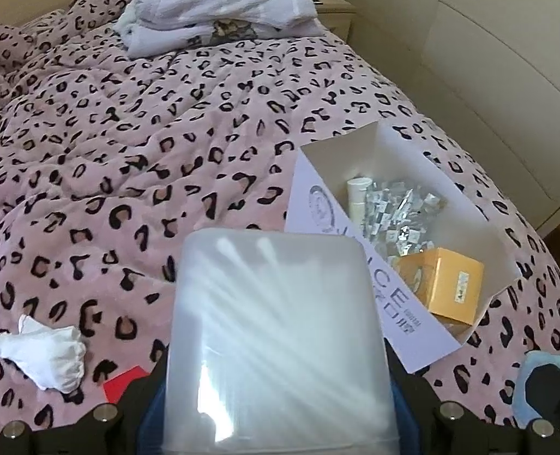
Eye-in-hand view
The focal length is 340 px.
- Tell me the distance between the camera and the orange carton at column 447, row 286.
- 8.0 in
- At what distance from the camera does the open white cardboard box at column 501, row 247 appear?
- 9.3 in
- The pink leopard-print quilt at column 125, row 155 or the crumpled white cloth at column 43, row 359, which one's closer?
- the crumpled white cloth
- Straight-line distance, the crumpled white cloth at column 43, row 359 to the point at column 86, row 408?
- 2.9 in
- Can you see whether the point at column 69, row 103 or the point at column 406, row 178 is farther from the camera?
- the point at column 69, row 103
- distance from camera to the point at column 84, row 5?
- 28.5 in
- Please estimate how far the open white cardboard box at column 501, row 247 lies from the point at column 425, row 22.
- 47.6 in
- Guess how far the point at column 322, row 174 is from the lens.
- 12.6 in
